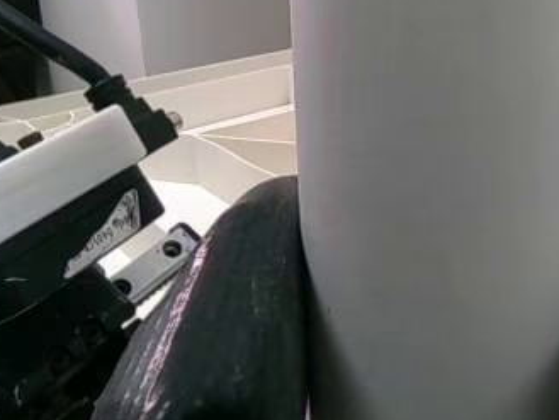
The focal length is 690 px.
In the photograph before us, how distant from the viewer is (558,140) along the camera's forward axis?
59 millimetres

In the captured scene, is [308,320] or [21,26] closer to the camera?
[308,320]

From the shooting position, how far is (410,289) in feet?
0.21

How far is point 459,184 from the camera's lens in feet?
0.20

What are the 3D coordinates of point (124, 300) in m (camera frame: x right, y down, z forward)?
(-0.039, 0.023, 0.189)

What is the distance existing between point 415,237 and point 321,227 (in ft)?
0.04

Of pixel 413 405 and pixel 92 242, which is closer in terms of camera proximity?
pixel 413 405

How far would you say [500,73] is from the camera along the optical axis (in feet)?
0.19

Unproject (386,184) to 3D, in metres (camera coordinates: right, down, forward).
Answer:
(0.010, -0.002, 0.063)

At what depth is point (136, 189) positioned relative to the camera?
0.490ft

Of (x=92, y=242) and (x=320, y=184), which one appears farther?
(x=92, y=242)

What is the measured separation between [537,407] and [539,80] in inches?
1.30

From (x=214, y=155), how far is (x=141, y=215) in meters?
0.26

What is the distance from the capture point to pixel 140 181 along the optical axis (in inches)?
5.89

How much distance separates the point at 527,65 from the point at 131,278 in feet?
0.51

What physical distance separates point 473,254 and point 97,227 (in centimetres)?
10.0

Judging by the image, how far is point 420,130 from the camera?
0.196 feet

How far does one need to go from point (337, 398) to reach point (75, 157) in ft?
0.29

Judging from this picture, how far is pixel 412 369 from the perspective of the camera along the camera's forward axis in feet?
0.22

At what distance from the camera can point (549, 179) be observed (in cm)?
6.0

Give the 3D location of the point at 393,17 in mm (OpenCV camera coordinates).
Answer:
(10, -17, 58)
